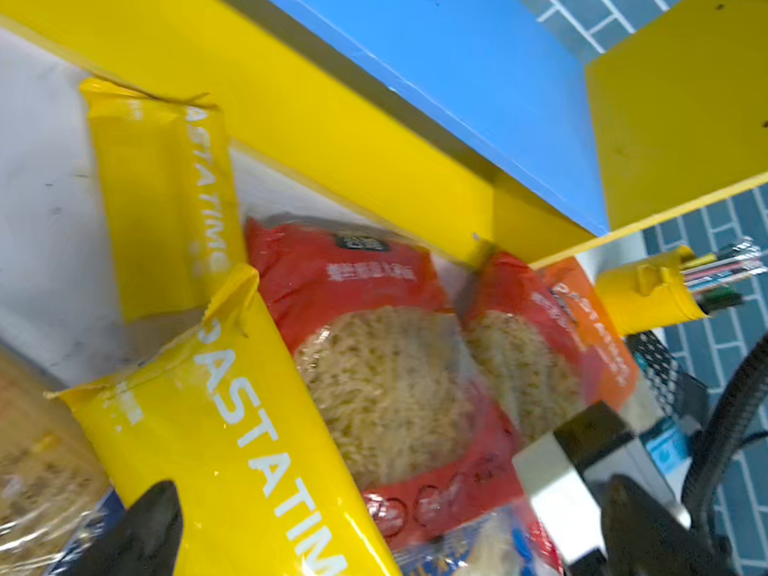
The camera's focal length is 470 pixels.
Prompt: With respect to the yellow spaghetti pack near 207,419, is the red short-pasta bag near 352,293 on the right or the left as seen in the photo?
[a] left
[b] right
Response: b

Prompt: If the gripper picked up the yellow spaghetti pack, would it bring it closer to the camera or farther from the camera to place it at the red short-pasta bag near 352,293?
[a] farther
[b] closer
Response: a

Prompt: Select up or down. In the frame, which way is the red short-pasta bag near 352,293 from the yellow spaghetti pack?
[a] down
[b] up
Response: b

